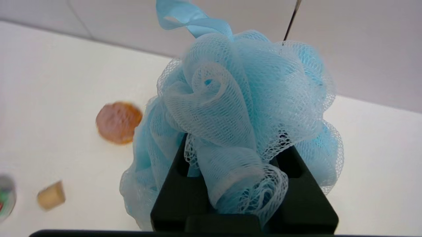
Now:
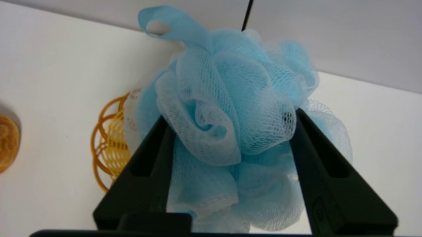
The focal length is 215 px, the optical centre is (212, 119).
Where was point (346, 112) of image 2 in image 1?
[340, 117]
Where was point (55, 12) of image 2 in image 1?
[157, 56]
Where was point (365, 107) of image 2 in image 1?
[353, 114]
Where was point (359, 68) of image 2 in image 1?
[346, 89]
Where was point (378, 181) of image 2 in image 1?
[365, 161]
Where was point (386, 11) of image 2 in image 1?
[349, 55]
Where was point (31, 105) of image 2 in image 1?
[142, 108]
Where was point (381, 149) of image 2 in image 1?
[366, 141]
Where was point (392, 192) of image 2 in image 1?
[374, 168]
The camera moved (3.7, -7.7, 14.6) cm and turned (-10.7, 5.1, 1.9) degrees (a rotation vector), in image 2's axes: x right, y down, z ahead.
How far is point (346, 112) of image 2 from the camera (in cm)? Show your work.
Same point in image 1: (340, 117)
Lens distortion: small
Corrected for the turn = (340, 117) rotated by (10.7, -5.1, -1.9) degrees = (317, 73)
Disparity in y = 73 − 112 = -39 px
Pixels from centre = 73 − 119 = -46 px
Depth = (focal length × move down − pixels from centre × move ahead) / disparity = (215 × (-7.7) − (-46) × 14.6) / (-39) = (-1655.5 − (-671.6)) / (-39) = -983.9 / (-39) = 25.2 cm
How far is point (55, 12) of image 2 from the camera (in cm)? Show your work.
Same point in image 1: (157, 56)
Lens distortion: small
Corrected for the turn = (157, 56) rotated by (10.7, -5.1, -1.9) degrees = (128, 9)
Disparity in x = 128 − 55 = 73 px
Pixels from centre = 128 − 212 = -84 px
Depth = (focal length × move right − pixels from centre × move ahead) / disparity = (215 × 3.7 − (-84) × 14.6) / 73 = (795.5 − (-1226.4)) / 73 = 2021.9 / 73 = 27.7 cm
